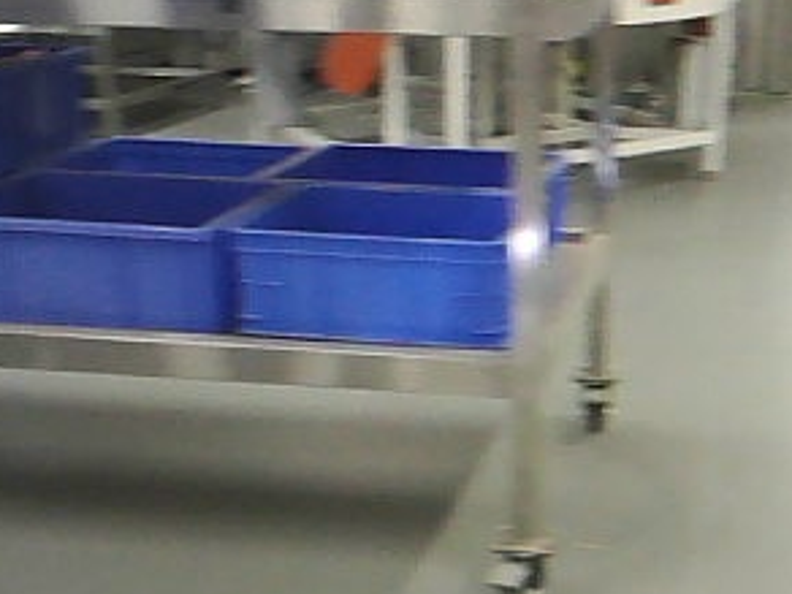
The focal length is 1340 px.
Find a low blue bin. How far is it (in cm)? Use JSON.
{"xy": [337, 261], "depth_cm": 196.5}
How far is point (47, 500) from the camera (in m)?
2.383
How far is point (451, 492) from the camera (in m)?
2.429
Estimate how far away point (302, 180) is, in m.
2.284
